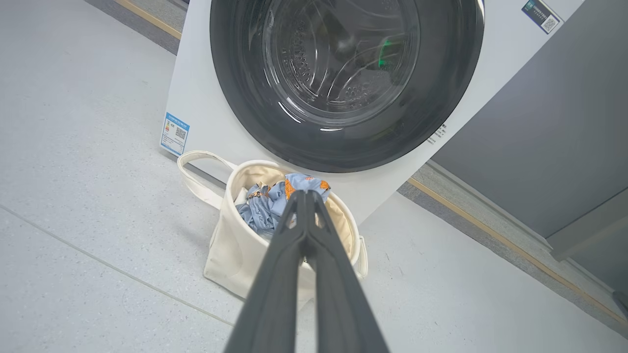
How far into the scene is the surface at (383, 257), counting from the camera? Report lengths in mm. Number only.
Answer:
895
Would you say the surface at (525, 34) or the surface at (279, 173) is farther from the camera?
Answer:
surface at (279, 173)
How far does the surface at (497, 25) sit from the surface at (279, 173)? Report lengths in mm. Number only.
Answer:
524
